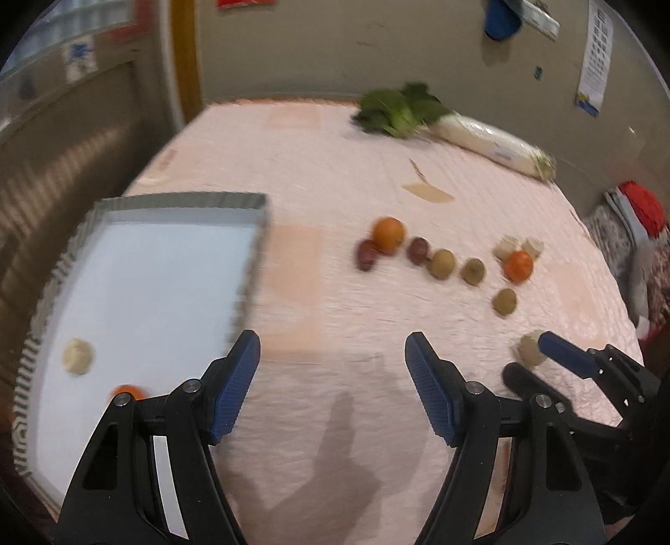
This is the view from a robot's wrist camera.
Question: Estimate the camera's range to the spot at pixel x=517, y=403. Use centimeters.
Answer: 6.5 centimeters.

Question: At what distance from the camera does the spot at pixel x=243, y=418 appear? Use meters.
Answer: It's 0.144 meters away.

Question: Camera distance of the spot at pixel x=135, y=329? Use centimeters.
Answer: About 16.7 centimeters from the camera.

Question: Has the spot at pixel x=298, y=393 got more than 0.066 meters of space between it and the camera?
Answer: Yes.

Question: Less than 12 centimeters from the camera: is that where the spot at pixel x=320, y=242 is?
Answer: No.

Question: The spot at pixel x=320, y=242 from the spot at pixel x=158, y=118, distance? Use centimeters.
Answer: Around 60.0 centimeters.

